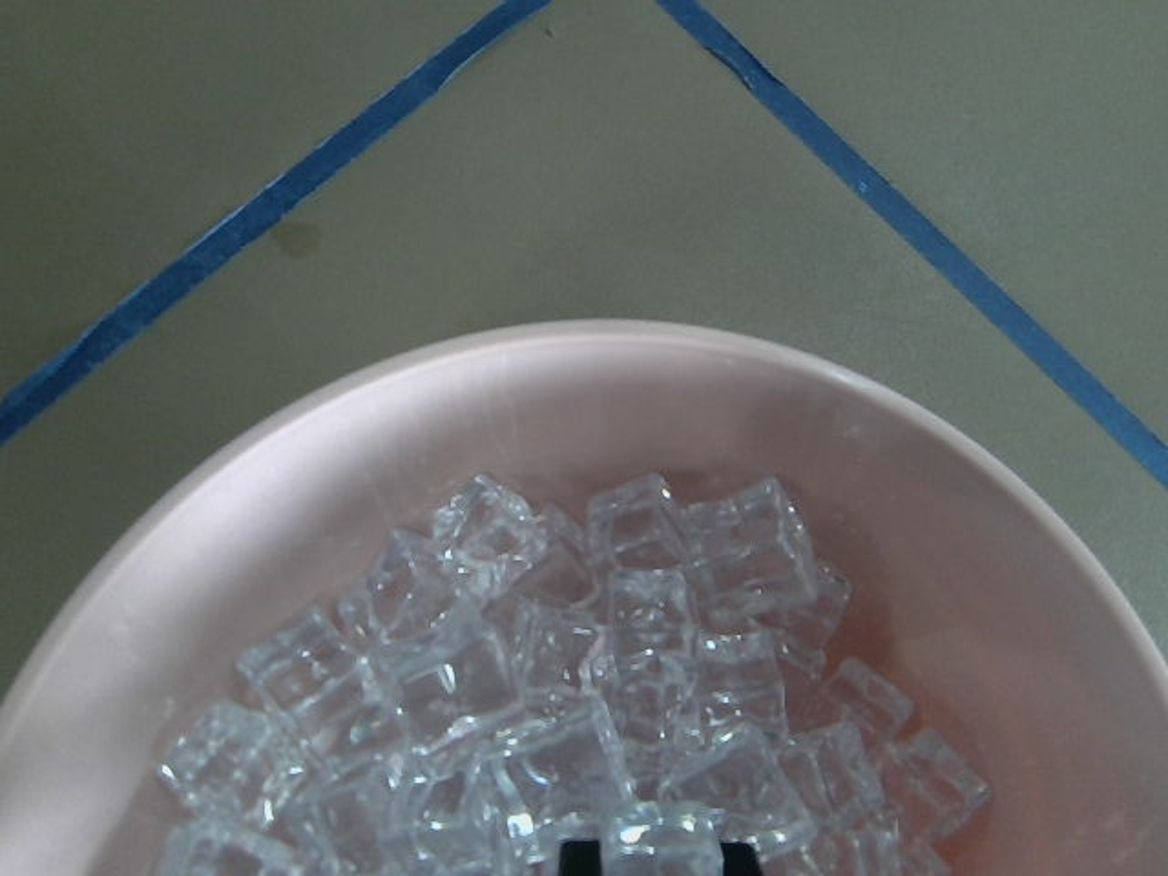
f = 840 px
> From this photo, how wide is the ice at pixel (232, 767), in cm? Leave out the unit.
2.5
